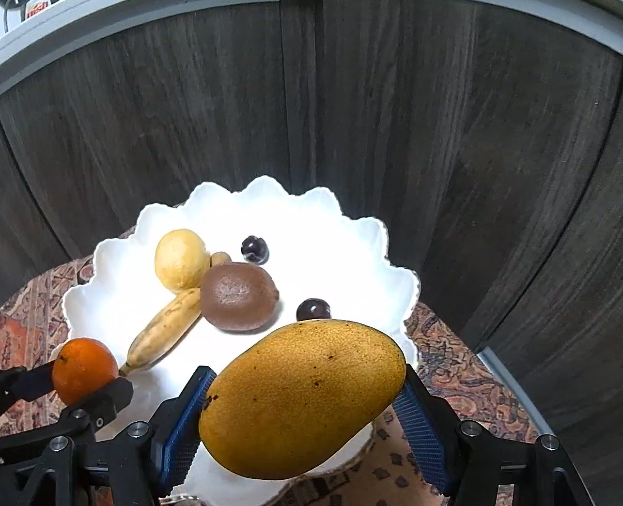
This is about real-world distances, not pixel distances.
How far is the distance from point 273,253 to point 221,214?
0.068m

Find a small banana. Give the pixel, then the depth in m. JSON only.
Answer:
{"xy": [166, 330], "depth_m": 0.215}

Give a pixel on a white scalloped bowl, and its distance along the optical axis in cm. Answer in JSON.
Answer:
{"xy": [338, 226], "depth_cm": 26.8}

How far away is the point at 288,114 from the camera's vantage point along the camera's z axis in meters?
0.430

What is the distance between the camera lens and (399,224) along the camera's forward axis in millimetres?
351

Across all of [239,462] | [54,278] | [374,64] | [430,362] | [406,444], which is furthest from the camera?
[54,278]

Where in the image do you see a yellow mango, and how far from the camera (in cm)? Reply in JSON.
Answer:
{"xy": [303, 396], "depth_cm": 8.1}

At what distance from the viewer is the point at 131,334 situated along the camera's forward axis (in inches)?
8.98

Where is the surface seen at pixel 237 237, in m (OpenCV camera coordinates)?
(-0.075, -0.017, 0.299)

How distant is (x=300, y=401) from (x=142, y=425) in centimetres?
4.9

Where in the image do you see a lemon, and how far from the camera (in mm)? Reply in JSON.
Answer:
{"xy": [180, 260], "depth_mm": 244}

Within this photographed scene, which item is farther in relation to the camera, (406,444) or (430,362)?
(430,362)

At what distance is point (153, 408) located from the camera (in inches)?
7.41

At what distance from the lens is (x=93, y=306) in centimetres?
21.3

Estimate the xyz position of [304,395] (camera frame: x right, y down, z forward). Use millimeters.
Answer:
(-2, 42, 81)

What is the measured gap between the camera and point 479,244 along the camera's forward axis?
0.251 m

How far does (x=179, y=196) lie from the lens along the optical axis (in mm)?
424

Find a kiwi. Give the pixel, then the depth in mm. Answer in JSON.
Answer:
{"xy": [238, 297], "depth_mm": 219}

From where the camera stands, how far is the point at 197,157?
1.316 ft

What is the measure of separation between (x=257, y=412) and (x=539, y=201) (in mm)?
233

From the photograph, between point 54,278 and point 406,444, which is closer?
point 406,444

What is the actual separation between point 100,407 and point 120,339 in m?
0.127
